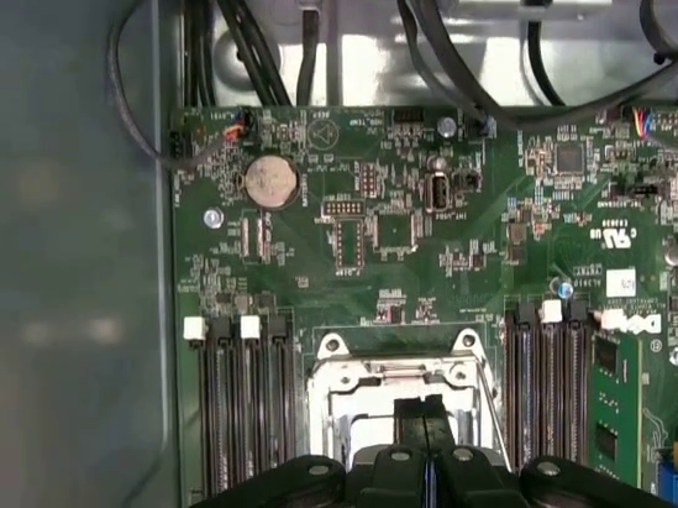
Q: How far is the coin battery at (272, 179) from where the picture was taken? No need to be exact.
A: 0.19 m
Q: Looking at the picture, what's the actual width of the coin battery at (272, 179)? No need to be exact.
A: 0.02 m
